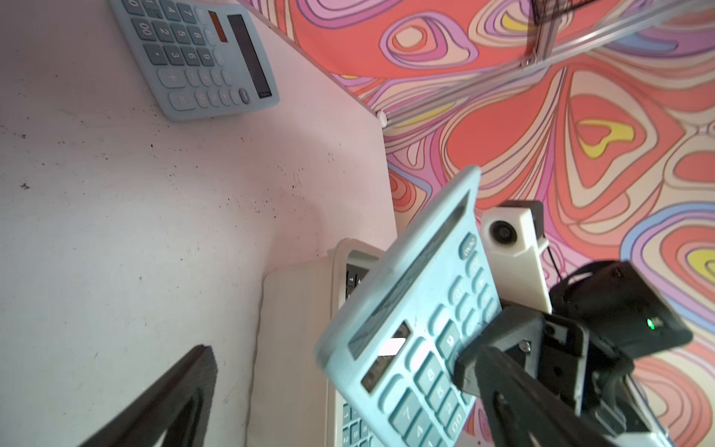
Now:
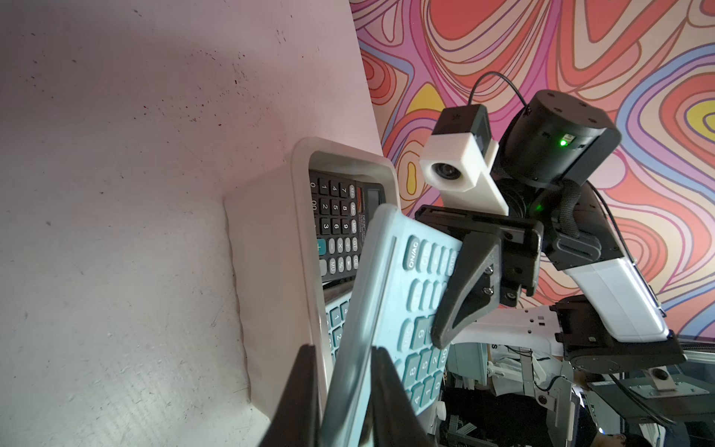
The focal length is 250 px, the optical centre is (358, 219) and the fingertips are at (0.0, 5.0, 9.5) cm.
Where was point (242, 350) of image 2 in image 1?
[244, 438]
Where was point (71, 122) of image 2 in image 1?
[181, 206]
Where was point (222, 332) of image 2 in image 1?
[231, 411]
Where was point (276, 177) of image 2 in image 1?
[317, 267]
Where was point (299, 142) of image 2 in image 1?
[341, 241]
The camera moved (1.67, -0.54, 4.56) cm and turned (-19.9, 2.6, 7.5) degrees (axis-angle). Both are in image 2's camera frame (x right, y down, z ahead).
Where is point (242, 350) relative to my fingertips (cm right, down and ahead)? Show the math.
In image 1: (244, 438)
Lens distortion: small, but non-square pixels can throw off triangulation
Depth ≈ 29.3 cm
Right of the camera ≈ -13.7 cm
Down from the camera ≈ 14.3 cm
From the fingertips = (right, down, depth) - fingertips = (-13.7, 14.3, 29.3) - (0.0, 5.0, 9.5) = (-13.7, 9.3, 19.8) cm
Between the fingers? no
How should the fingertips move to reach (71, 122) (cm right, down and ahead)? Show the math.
In image 1: (181, 206)
Lens distortion: small
Corrected for the turn = (181, 206) rotated by (19.9, -2.6, -7.5) degrees = (144, 139)
Disparity in x = 144 - 71 = 73 px
Pixels from centre = 144 - 358 = -214 px
Depth = (focal length × move right - pixels from centre × move ahead) / disparity = (250 × 1.67 - (-214) × 4.56) / 73 = (417.5 - (-975.84)) / 73 = 1393.34 / 73 = 19.1 cm
Right of the camera ≈ -22.0 cm
Down from the camera ≈ -6.9 cm
From the fingertips = (right, down, depth) - fingertips = (-22.0, -6.9, 19.1) - (0.0, 5.0, 9.5) = (-22.0, -11.9, 9.6) cm
Between the fingers? no
